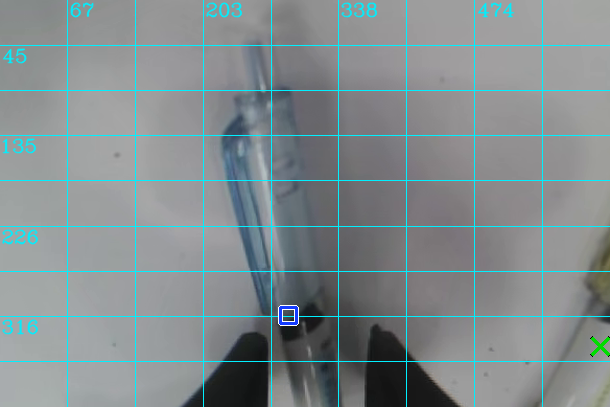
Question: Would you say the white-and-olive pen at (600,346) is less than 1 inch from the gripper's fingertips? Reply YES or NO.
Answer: NO

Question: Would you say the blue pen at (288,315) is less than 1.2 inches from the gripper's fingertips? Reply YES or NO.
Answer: YES

